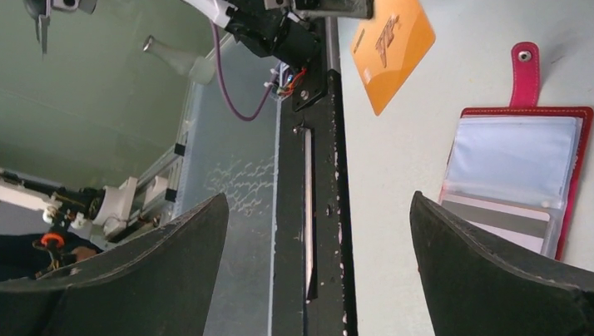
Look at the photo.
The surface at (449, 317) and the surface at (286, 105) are 51 centimetres apart.
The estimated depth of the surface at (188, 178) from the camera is 82 centimetres.
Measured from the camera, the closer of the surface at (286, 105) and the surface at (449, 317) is the surface at (449, 317).
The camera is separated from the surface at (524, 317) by 6 centimetres.
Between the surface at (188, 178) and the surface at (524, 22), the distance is 70 centimetres.
